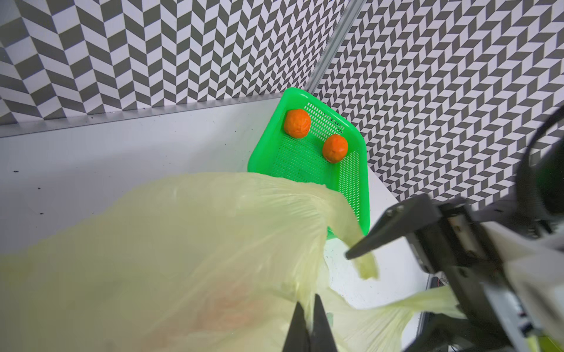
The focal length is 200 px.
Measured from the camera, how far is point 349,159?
561 millimetres

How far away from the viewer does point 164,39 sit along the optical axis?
33.3 centimetres

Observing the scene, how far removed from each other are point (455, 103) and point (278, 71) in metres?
0.501

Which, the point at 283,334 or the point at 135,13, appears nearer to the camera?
the point at 283,334

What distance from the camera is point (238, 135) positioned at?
19.40 inches

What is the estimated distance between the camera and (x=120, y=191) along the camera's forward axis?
0.313 m

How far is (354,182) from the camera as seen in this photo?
49.3cm

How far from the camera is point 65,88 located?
0.969ft

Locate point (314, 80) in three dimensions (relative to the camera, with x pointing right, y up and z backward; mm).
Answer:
(61, 375, -733)

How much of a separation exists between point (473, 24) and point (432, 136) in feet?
0.843

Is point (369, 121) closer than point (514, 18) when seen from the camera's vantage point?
No

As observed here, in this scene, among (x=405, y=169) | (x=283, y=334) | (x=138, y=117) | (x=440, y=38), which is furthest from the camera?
(x=405, y=169)

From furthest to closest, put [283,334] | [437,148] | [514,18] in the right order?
[437,148]
[514,18]
[283,334]

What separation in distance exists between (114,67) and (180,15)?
132 mm

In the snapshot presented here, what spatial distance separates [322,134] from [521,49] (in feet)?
1.544

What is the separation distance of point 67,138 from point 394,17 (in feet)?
2.530

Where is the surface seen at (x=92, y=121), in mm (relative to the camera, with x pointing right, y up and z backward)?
(-353, 108, -338)

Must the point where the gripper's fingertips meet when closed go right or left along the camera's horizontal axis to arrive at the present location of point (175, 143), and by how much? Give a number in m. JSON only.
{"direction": "left", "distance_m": 0.250}

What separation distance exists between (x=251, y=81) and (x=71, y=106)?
0.359 metres

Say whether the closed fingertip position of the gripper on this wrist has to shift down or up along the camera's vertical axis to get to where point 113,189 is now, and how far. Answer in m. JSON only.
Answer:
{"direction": "up", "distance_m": 0.048}

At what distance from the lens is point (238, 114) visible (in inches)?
20.56

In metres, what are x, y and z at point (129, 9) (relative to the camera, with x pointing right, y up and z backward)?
(-0.238, 0.236, -0.279)

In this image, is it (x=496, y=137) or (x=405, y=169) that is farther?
(x=405, y=169)

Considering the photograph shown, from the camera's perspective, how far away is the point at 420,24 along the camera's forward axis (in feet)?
1.711

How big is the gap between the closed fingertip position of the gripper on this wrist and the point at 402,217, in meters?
0.101

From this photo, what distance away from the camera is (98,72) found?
12.05 inches

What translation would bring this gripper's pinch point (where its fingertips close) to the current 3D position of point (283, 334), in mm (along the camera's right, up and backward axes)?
(-12, -58, -61)
